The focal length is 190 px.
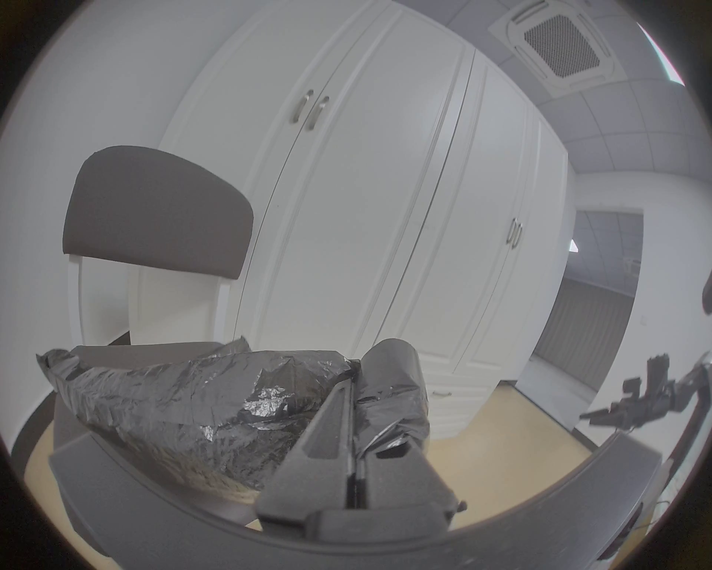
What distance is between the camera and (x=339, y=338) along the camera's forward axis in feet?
1.789

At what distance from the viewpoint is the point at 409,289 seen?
1.813ft

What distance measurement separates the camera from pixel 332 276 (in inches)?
19.59

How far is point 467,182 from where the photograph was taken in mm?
508

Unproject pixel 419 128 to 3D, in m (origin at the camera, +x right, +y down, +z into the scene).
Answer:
(0.187, -0.452, 0.440)

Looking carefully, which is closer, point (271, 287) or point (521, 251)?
point (271, 287)

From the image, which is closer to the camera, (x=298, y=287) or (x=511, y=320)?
(x=298, y=287)

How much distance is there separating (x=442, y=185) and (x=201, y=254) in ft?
2.080

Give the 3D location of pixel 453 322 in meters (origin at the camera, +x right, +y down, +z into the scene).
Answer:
(0.345, 0.130, 0.623)

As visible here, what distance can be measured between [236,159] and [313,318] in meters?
0.462

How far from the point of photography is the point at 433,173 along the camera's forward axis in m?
0.482

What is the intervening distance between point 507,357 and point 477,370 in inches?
8.71

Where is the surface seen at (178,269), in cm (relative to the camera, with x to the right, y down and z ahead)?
(-34.2, -3.1, 29.0)

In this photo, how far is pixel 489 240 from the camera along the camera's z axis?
57.6cm

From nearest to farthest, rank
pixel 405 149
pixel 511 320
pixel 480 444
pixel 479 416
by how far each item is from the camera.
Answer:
pixel 405 149 < pixel 511 320 < pixel 480 444 < pixel 479 416

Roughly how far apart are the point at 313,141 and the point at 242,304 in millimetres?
457

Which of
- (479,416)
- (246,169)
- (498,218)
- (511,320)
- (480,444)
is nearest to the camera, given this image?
(246,169)

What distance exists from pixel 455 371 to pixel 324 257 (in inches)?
26.69

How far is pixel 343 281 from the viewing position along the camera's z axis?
50.7cm

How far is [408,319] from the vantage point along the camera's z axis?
1.897ft

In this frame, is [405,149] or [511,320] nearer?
[405,149]

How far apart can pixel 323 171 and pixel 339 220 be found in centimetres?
12.9

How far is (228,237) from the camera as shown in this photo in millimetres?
356
